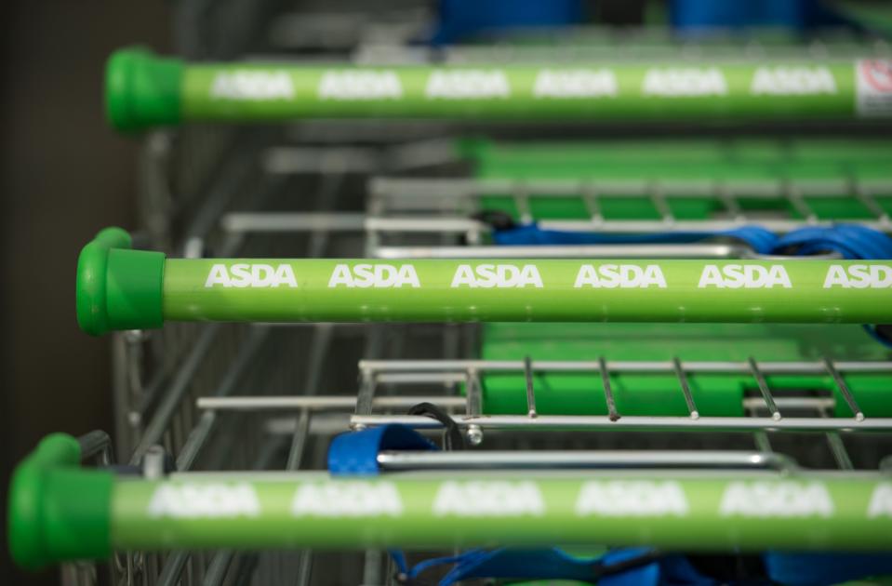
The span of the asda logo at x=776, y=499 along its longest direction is 42 millimeters.
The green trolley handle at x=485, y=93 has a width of 26 millimeters.
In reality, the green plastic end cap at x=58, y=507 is 38 millimeters wide.
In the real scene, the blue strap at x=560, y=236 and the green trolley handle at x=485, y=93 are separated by 96 millimeters, point to point.
